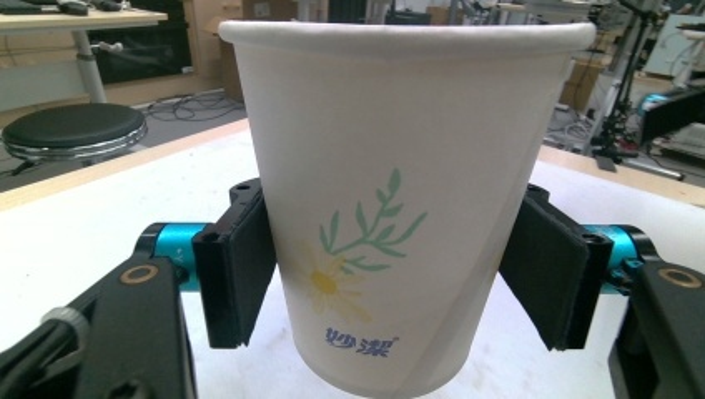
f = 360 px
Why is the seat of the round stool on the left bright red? The stool's seat is black, not red.
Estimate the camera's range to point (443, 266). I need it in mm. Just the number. 73
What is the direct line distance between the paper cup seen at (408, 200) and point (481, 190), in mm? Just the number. 14
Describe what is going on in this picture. A gripper with two black jaws and bright blue joints is holding a white paper cup printed with a yellow flower and green leaves. Below it is a white tabletop with a light wood-coloured edge. Behind the table there is a round black stool, some cables on the floor and other equipment in the room.
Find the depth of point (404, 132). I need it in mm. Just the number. 58
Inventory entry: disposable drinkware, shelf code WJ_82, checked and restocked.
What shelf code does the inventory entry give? WJ_82
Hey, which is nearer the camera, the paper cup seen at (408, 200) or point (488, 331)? paper cup seen at (408, 200)
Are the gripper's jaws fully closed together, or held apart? Held apart, around a cup
